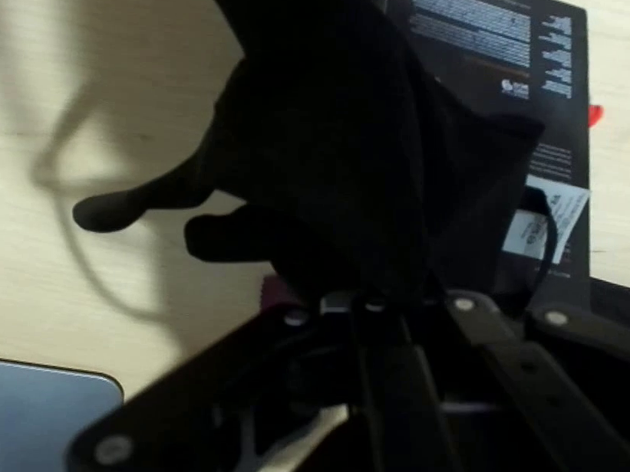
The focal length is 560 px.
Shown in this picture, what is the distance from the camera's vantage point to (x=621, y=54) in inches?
12.05

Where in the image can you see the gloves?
(324, 119)

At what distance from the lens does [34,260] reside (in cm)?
33.8

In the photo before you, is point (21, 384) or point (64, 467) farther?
point (21, 384)

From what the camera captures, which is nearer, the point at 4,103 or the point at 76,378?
the point at 4,103

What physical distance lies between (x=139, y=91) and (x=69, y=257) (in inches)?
4.57

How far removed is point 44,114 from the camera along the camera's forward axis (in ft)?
0.97

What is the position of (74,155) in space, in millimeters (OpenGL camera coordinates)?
(-135, 45, -309)

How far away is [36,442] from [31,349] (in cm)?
7.8

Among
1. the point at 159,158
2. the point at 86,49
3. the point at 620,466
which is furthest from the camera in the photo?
the point at 159,158

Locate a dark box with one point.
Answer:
(487, 52)

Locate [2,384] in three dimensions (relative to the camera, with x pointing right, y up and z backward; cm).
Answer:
(-21.2, -10.1, -37.3)

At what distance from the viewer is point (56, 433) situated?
395mm

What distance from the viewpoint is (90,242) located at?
33.5 centimetres

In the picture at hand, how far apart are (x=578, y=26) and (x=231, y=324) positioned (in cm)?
26.1

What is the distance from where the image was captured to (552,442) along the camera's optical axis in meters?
0.08

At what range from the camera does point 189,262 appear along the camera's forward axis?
0.35 m

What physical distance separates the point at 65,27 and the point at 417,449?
0.28 metres

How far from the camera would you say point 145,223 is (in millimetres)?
332
